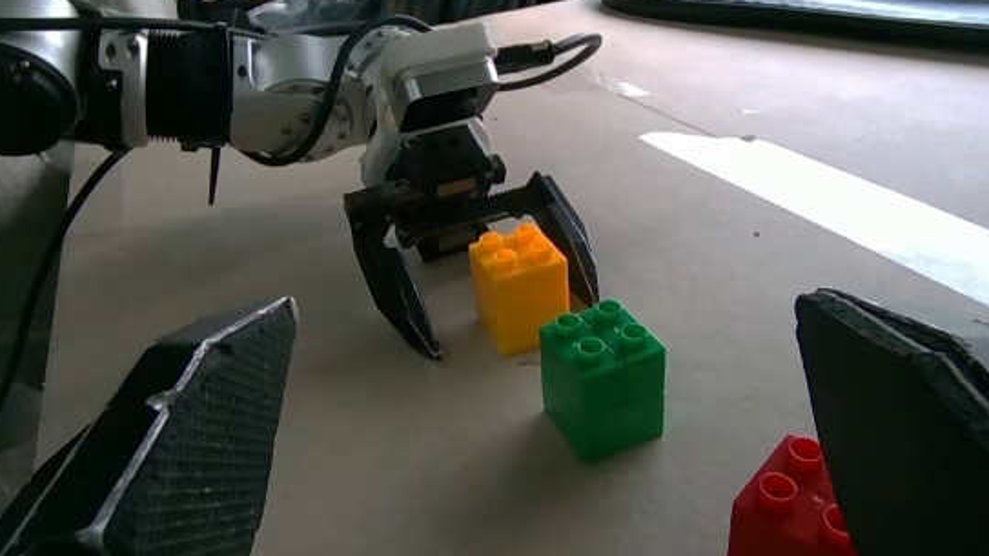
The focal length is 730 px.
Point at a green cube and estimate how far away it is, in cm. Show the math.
Pixel: (603, 365)
Edges: (581, 314), (629, 446)
Apparent size = √((629 - 581)² + (446 - 314)²) = 140 px
Actual size ≈ 4.6 cm
Distance from the camera = focal length · actual size / apparent size = 730 · 4.6 / 140 = 24.0 cm
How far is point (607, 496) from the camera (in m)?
0.22
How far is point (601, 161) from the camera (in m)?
0.44
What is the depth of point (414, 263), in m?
0.36
